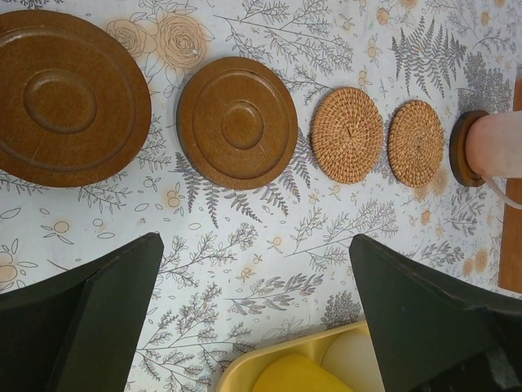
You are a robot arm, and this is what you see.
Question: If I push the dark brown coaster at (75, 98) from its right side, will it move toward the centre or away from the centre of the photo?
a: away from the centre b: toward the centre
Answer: a

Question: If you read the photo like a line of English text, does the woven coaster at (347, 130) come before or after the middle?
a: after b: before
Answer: a

